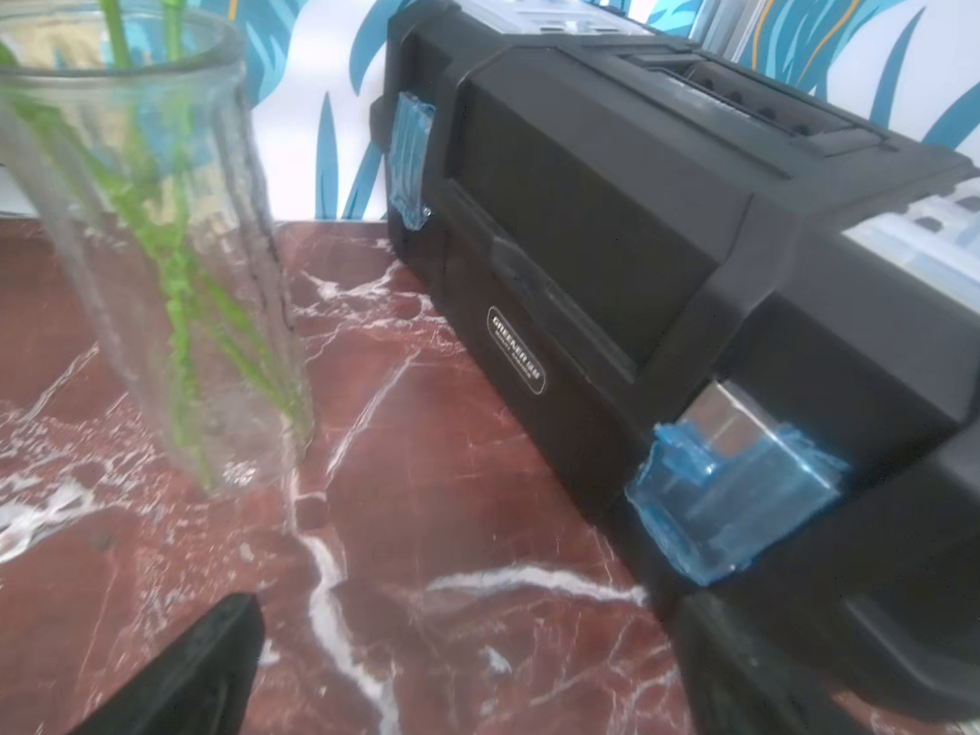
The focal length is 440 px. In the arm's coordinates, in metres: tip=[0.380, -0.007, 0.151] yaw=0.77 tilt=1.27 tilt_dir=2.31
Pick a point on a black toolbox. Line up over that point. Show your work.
Black toolbox: pixel (630, 201)
Going straight down, the gripper lands at: (424, 733)
Offset right in the image ≈ 0.057 m
Offset up in the image ≈ 0.131 m
Image right, in the arm's axes = (cos(yaw), sin(yaw)) = (cos(0.77), sin(0.77)) = (0.718, 0.696)
Image up, in the arm's axes = (-sin(yaw), cos(yaw)) = (-0.696, 0.718)
Move = offset right × image right + offset up × image up = 0.057 × (0.718, 0.696) + 0.131 × (-0.696, 0.718) = (-0.050, 0.134) m
Goal = tip + move = (0.380, -0.007) + (-0.050, 0.134) = (0.330, 0.127) m
Distance to move = √((-0.050)² + 0.134²) = 0.143 m
Lined up before moving (within 0.02 m)? 0.143 ≥ 0.02, so no
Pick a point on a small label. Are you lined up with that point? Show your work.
Small label: pixel (517, 351)
Going straight down, the gripper lands at: (424, 733)
Offset right in the image ≈ 0.038 m
Offset up in the image ≈ 0.165 m
Image right, in the arm's axes = (cos(yaw), sin(yaw)) = (cos(0.77), sin(0.77)) = (0.718, 0.696)
Image up, in the arm's axes = (-sin(yaw), cos(yaw)) = (-0.696, 0.718)
Move = offset right × image right + offset up × image up = 0.038 × (0.718, 0.696) + 0.165 × (-0.696, 0.718) = (-0.088, 0.145) m
Goal = tip + move = (0.380, -0.007) + (-0.088, 0.145) = (0.292, 0.138) m
Distance to move = √((-0.088)² + 0.145²) = 0.170 m
Lined up (within 0.02 m)? 0.170 ≥ 0.02, so no
